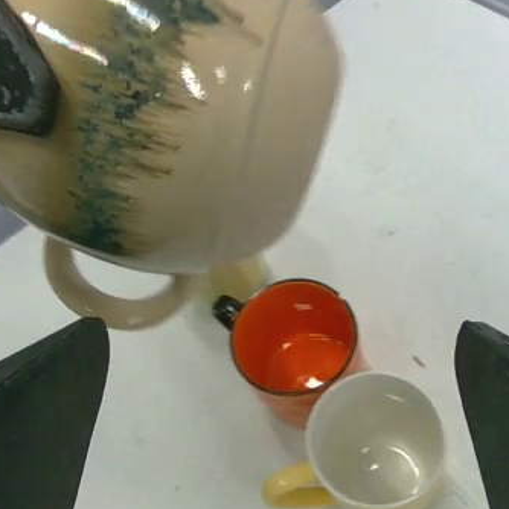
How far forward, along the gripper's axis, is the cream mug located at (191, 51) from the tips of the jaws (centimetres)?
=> 4 centimetres
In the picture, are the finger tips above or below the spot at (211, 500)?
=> above
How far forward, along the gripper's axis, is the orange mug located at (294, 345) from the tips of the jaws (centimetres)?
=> 18 centimetres
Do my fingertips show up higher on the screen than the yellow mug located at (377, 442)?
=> yes
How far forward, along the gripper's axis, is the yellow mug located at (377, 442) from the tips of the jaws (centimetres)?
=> 10 centimetres
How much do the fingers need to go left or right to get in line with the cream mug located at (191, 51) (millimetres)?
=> left 21 millimetres
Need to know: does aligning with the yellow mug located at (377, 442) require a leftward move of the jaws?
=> no
